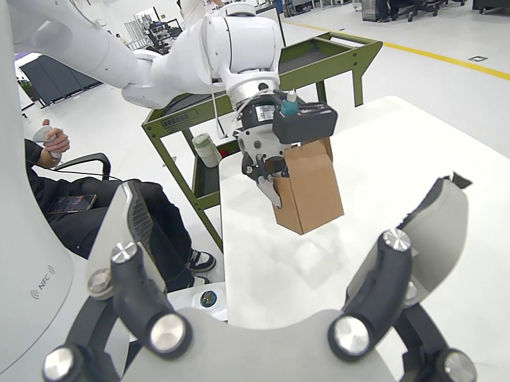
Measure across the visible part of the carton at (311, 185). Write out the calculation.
Actual span ≈ 8.5 cm
Edge pixels: (277, 193), (336, 181)
Span in pixels = √((336 - 277)² + (193 - 181)²) = 60 px
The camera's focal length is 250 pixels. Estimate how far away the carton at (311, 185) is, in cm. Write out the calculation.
Depth = focal length · actual span / span in pixels = 250 · 8.5 / 60 = 35.4 cm
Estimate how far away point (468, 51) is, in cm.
225.6
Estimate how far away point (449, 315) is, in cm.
30.4
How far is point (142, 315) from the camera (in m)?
0.062
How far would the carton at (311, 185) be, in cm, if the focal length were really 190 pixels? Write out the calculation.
Depth = focal length · actual span / span in pixels = 190 · 8.5 / 60 = 26.9 cm
